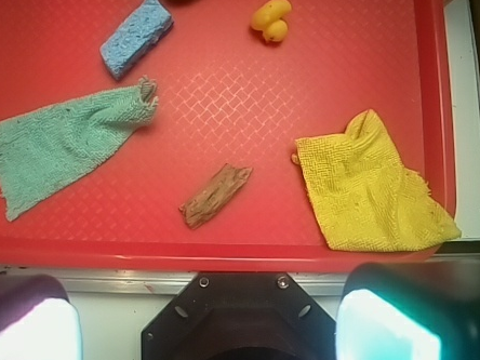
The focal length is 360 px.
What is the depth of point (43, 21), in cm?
31.3
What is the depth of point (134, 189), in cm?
29.9
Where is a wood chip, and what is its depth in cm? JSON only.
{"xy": [216, 195], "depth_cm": 28.4}
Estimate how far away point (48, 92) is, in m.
0.31
